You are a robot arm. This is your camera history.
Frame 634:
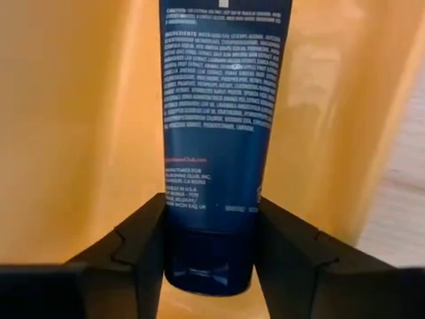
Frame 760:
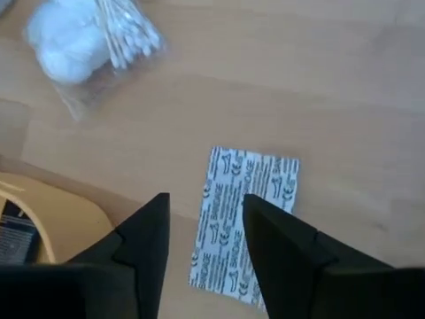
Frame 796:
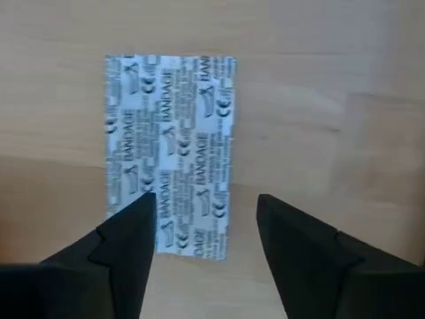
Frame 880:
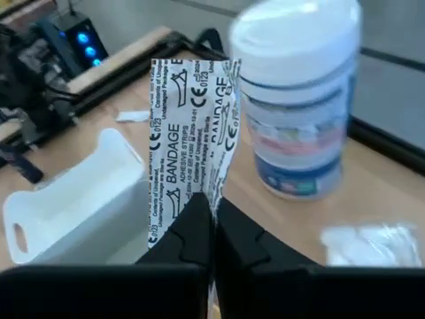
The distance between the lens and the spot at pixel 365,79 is 168.0cm.
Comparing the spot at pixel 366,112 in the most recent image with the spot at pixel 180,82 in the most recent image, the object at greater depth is the spot at pixel 366,112 in the most recent image.
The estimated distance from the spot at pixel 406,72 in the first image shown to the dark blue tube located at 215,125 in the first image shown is 9.3cm.
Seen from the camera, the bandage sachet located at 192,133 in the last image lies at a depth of 9.9cm.
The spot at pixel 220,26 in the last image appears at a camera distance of 255.3cm.
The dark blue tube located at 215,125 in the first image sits 7.8cm from the camera.
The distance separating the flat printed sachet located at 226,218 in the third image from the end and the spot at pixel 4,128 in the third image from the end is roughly 20.3cm.
